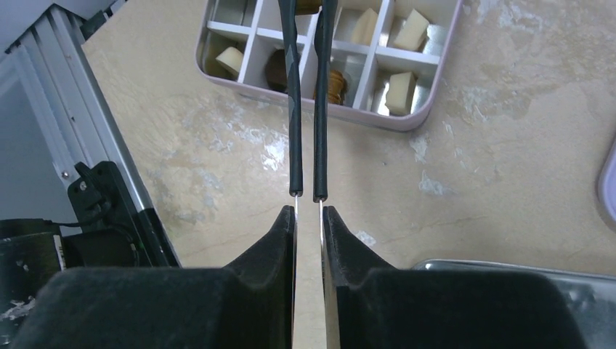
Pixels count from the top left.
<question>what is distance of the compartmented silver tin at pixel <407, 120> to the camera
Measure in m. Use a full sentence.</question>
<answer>From the viewpoint of this photo, the compartmented silver tin at pixel <407, 120> is 0.202 m away.</answer>
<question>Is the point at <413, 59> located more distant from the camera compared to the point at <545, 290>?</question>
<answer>yes</answer>
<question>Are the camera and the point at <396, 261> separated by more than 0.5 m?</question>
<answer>no</answer>
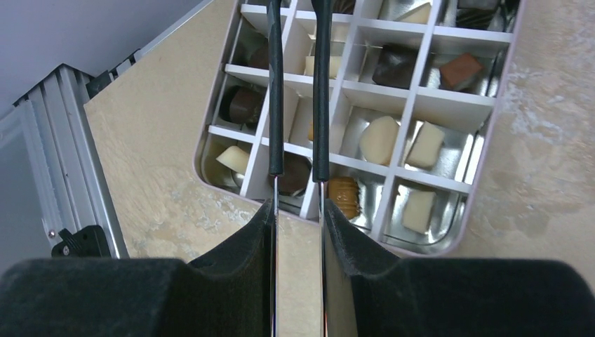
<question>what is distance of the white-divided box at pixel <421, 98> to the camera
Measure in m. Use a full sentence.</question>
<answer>From the viewpoint of this photo, the white-divided box at pixel <421, 98> is 0.179 m away.</answer>
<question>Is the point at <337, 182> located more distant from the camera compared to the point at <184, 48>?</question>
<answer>no</answer>
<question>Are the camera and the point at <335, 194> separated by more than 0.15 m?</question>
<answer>yes</answer>
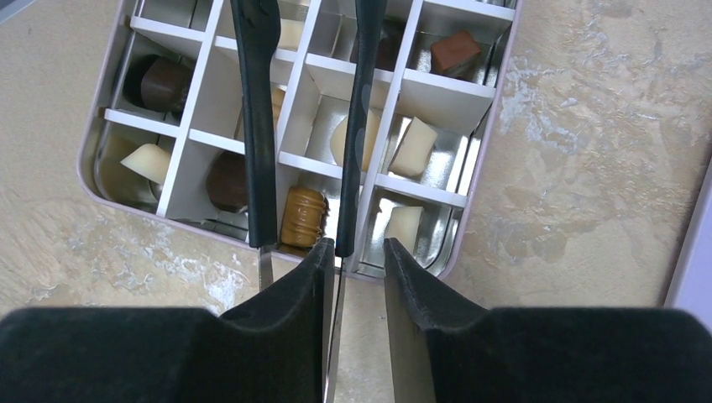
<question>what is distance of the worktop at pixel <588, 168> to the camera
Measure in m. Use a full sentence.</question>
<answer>From the viewpoint of this photo, the worktop at pixel <588, 168> is 0.202 m away.</answer>
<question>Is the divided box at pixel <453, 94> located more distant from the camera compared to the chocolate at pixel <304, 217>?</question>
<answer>no</answer>
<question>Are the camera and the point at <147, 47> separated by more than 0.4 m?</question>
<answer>no</answer>
